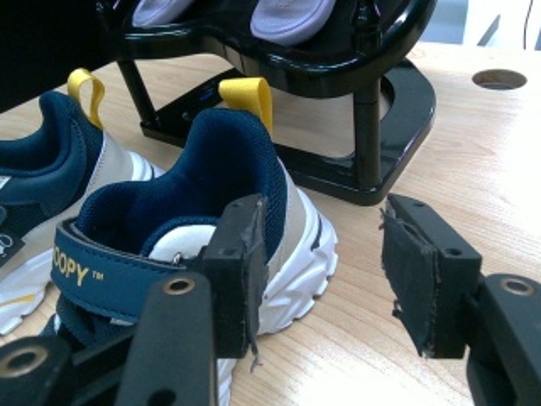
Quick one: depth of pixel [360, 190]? 25.6 centimeters
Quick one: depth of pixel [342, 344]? 18.7 centimeters
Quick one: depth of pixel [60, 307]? 14.3 centimeters
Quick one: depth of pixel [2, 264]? 21.8 centimeters
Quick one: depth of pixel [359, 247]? 23.2 centimeters
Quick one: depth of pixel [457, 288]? 7.0 centimeters
